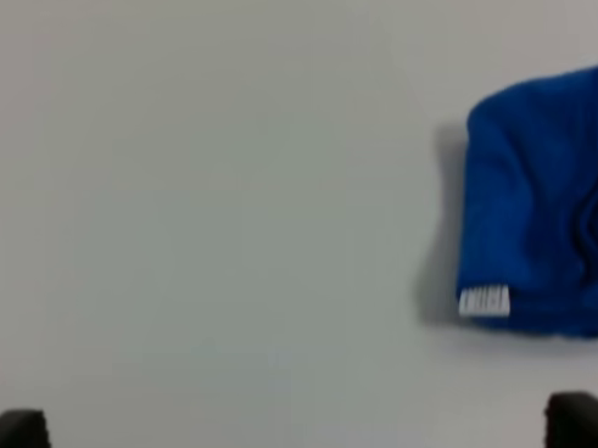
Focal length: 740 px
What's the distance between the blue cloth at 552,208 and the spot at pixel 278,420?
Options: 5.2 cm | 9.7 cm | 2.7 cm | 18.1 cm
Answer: 18.1 cm
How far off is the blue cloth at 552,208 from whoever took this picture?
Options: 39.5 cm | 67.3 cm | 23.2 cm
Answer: 39.5 cm
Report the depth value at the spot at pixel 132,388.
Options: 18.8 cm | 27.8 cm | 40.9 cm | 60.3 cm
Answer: 40.9 cm
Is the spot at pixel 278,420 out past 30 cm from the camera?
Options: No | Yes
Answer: Yes
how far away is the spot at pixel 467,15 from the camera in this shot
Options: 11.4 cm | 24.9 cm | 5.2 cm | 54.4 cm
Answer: 54.4 cm
